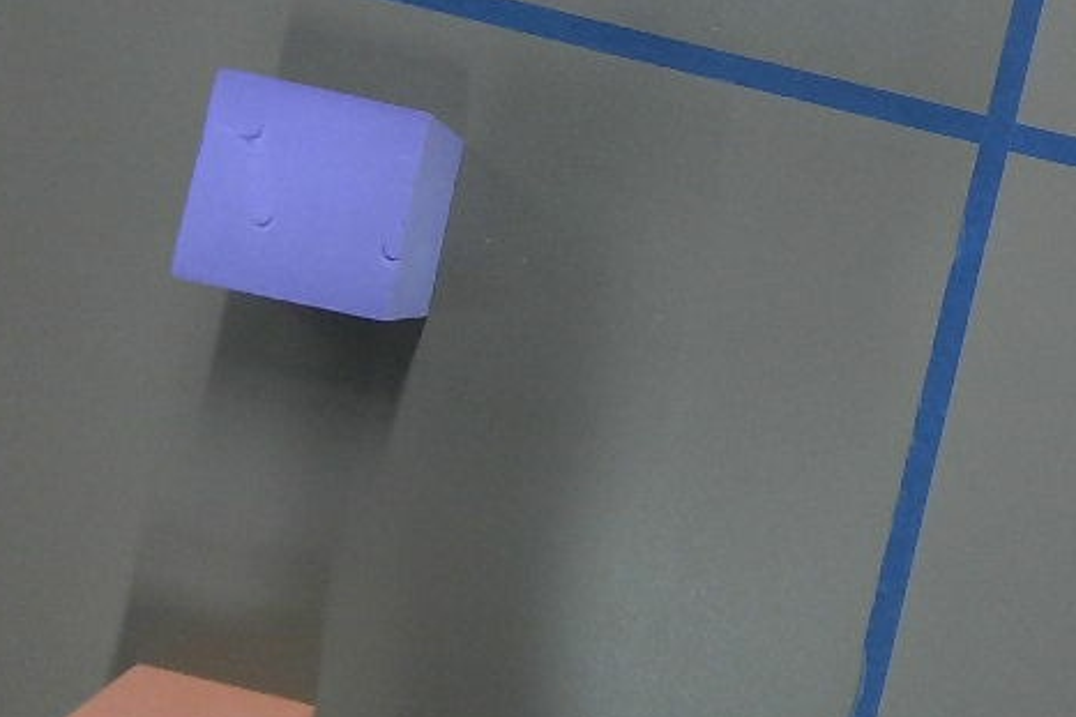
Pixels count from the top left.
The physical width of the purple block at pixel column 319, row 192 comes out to 2.9in.
